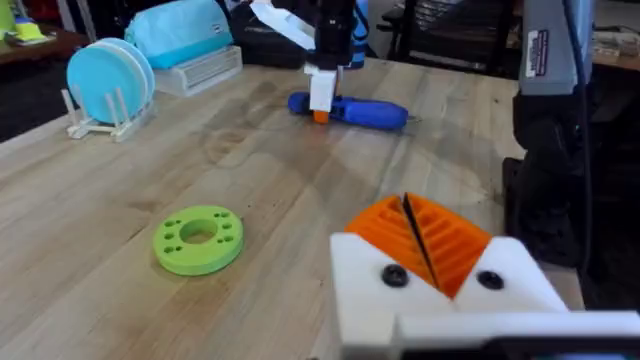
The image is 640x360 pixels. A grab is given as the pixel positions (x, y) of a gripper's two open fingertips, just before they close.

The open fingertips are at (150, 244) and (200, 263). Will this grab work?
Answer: No

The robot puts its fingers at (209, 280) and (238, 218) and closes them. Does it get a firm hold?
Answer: Yes

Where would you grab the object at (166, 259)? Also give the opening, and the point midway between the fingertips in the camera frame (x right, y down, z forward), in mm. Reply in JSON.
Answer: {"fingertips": [[184, 290], [205, 239]], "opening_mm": 66, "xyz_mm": [-123, 80, 366]}

